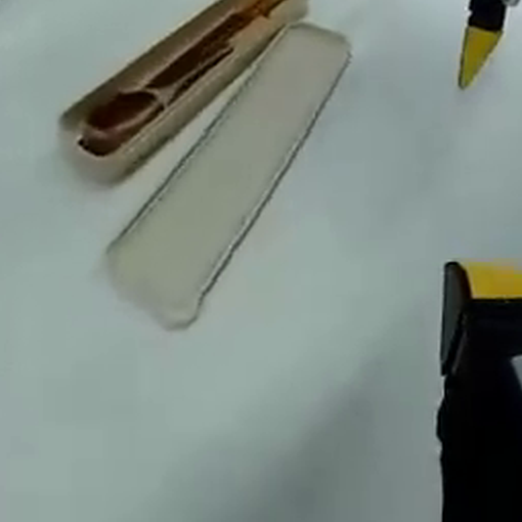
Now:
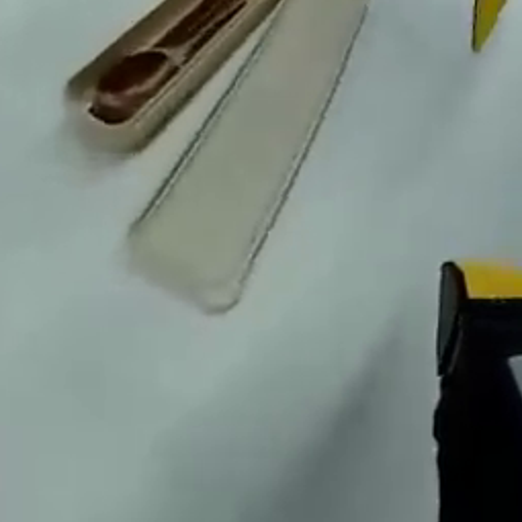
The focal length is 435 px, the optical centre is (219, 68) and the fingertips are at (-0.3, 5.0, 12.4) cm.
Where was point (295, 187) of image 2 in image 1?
[261, 219]
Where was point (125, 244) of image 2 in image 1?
[102, 264]
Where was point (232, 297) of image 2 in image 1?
[191, 315]
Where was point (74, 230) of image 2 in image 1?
[58, 247]
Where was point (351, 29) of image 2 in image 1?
[330, 79]
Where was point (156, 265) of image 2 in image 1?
[127, 284]
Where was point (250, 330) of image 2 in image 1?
[211, 346]
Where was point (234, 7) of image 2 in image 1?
[221, 53]
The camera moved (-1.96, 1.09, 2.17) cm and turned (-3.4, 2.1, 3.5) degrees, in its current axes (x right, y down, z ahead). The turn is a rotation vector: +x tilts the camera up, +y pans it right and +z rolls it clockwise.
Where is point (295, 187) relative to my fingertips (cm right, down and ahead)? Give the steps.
Same point in image 1: (261, 219)
Lens distortion: small
Without the rotation = (261, 219) rotated by (3.4, -2.1, -3.5) degrees = (252, 188)
Disparity in x = 252 - 295 = -43 px
Pixels from centre = 252 - 219 = 33 px
Depth = (focal length · move right - pixels from centre · move ahead) / disparity = (435 · (-1.96) - 33 · 2.17) / (-43) = (-852.6 - 71.61) / (-43) = -924.21 / (-43) = 21.5 cm
Right of the camera ≈ 3.9 cm
Down from the camera ≈ 6.1 cm
Offset = (right, down, depth) - fingertips = (3.9, 6.1, 21.5) - (-0.3, 5.0, 12.4) = (4.2, 1.1, 9.1) cm
Is that point where the fingertips would close? no
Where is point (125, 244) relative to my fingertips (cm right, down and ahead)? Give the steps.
Same point in image 1: (102, 264)
Lens distortion: too large to triangulate
Estimated depth ≈ 18.7 cm
Right of the camera ≈ -4.3 cm
Down from the camera ≈ 8.2 cm
Offset = (right, down, depth) - fingertips = (-4.3, 8.2, 18.7) - (-0.3, 5.0, 12.4) = (-4.0, 3.2, 6.3) cm
Is that point where the fingertips would close? no
